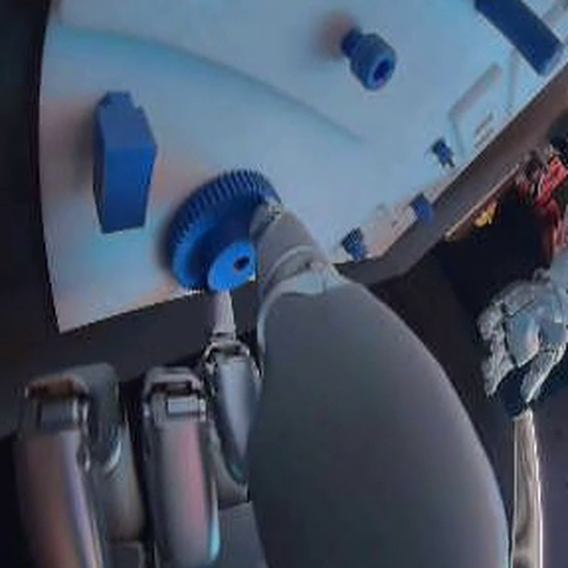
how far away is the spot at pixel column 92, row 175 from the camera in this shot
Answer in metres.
0.073 m
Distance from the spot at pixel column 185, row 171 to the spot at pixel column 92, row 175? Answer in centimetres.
3.5 cm
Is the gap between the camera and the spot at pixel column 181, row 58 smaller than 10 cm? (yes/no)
yes
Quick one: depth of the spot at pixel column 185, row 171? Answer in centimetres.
9.8 cm
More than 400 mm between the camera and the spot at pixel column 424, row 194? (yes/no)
no
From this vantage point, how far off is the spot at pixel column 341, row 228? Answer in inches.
9.1 in
